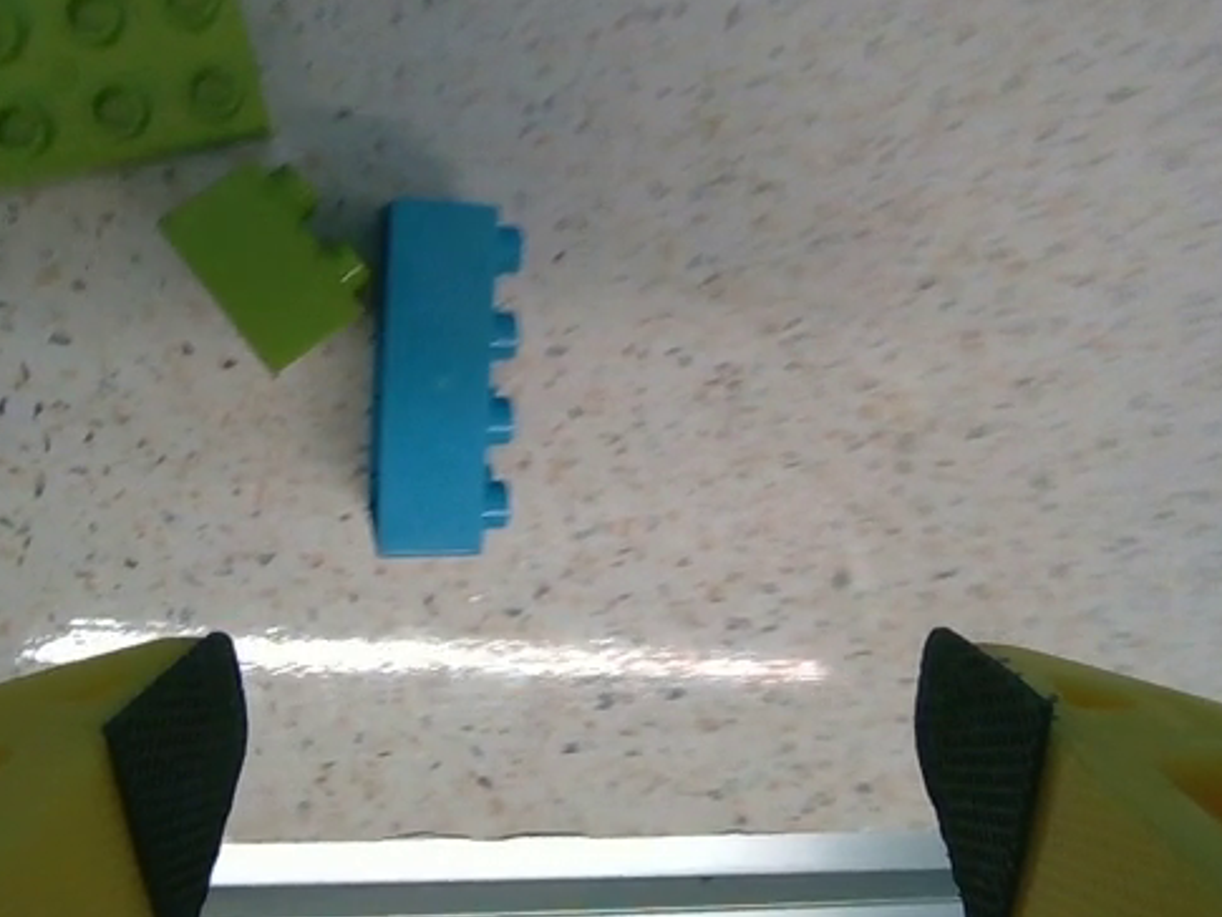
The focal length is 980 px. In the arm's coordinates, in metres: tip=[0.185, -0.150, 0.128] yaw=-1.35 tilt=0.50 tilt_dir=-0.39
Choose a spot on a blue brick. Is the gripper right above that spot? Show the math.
Blue brick: at (449, 250)
Where the gripper would land: (444, 492)
Offset right in the image: about 0.001 m
Offset up in the image: about 0.043 m
Image right, in the arm's axes = (cos(yaw), sin(yaw)) = (cos(-1.35), sin(-1.35)) = (0.219, -0.976)
Image up, in the arm's axes = (-sin(yaw), cos(yaw)) = (0.976, 0.219)
Move = offset right * image right + offset up * image up = 0.001 * (0.219, -0.976) + 0.043 * (0.976, 0.219) = (0.042, 0.008) m
Goal = tip + move = (0.185, -0.150) + (0.042, 0.008) = (0.227, -0.142) m
Length of the move = sqrt(0.042^2 + 0.008^2) = 0.043 m
Lined up (within 0.02 m)? 0.043 >= 0.02, so no
